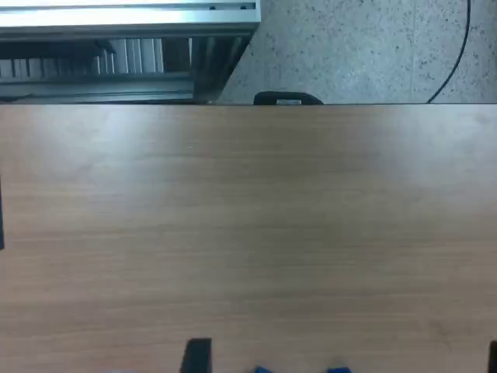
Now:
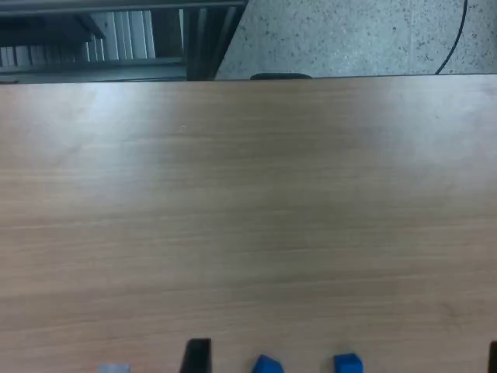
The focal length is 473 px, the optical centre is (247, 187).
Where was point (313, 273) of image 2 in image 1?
[310, 289]
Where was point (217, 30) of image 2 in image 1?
[225, 55]
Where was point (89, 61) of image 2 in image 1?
[100, 73]
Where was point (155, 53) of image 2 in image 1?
[164, 66]
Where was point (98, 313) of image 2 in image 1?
[104, 323]
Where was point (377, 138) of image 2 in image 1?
[374, 162]
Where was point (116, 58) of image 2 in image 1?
[126, 72]
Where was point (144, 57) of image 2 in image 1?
[153, 70]
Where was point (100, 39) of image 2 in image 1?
[111, 53]
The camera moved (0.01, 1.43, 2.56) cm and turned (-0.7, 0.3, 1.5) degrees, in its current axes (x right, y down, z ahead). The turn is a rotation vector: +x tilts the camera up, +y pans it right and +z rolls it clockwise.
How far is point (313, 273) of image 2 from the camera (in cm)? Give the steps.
Match in image 1: (310, 289)
Lens distortion: small
Without the rotation = (310, 289) rotated by (0.7, -0.3, -1.5) degrees = (310, 281)
Shift in y = 281 - 273 = 8 px, too small to triangulate
Depth: about 52.5 cm
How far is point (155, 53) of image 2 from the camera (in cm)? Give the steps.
Match in image 1: (164, 66)
Lens distortion: small
Without the rotation = (164, 66) rotated by (0.7, -0.3, -1.5) degrees = (158, 62)
Shift in y = 62 - 53 = 9 px, too small to triangulate
Depth: about 102.2 cm
